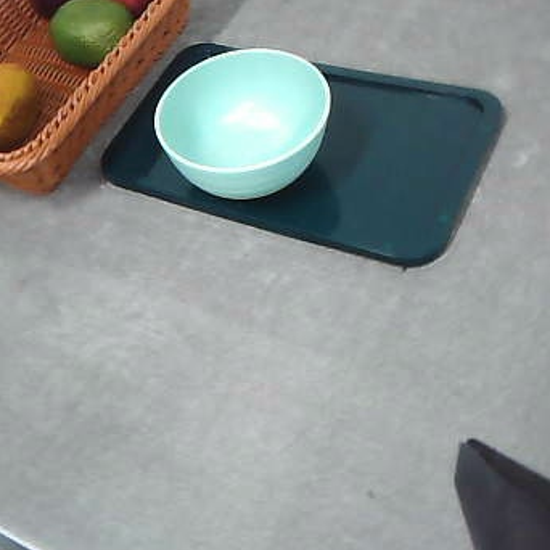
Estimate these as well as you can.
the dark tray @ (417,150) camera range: 20.0 inches
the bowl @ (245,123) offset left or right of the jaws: right: 1.6 inches
